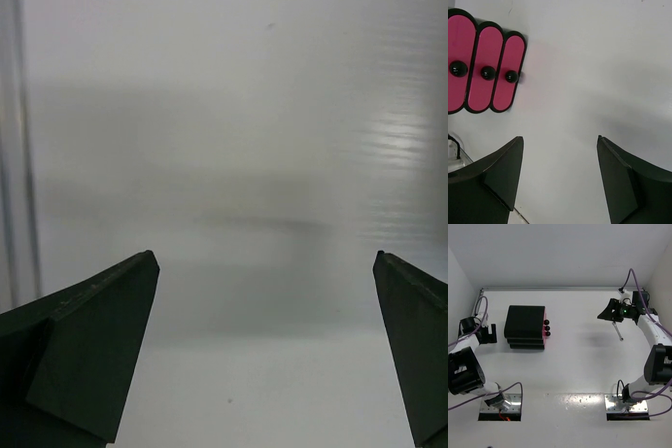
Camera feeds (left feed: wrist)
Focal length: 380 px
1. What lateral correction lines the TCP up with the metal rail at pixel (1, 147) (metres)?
0.140 to the left
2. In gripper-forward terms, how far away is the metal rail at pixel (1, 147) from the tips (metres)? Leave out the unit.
0.075
